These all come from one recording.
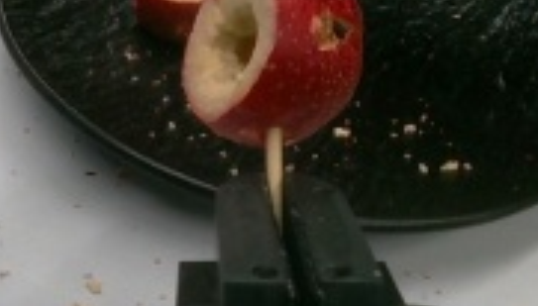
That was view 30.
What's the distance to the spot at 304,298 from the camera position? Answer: 3.2 in
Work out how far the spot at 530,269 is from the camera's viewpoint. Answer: 7.5 in
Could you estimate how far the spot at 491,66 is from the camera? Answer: 9.4 in
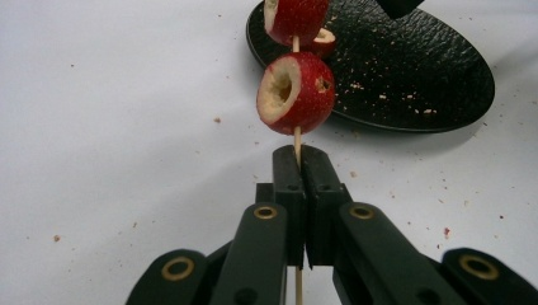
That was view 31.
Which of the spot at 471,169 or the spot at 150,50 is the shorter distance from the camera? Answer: the spot at 471,169
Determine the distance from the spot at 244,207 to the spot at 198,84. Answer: 4.3 in
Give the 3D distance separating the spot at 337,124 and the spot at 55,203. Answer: 7.0 in
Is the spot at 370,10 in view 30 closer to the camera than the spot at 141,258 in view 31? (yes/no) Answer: no
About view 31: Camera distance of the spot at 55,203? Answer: 5.6 in
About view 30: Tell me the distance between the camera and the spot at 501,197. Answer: 7.0 in
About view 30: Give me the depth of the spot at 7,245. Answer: 6.2 in
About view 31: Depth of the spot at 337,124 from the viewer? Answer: 7.9 in
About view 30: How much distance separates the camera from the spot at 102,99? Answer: 6.9 in
